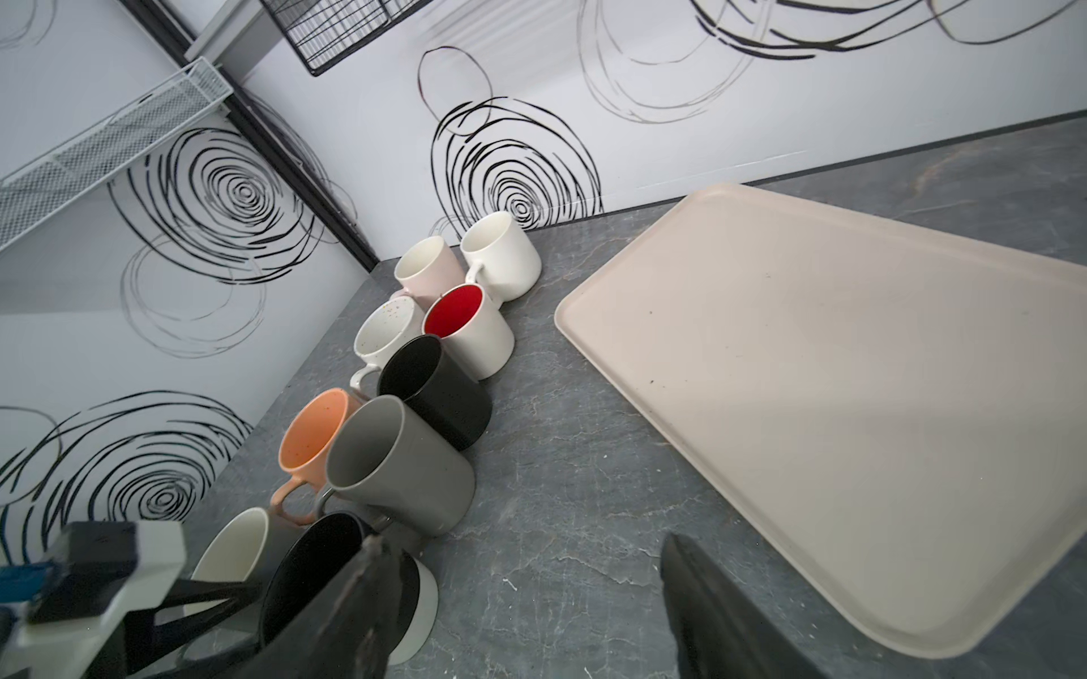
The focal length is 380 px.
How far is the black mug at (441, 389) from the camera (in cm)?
40.0
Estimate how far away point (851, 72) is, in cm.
38.8
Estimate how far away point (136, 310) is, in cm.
58.7
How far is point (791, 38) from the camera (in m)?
0.39
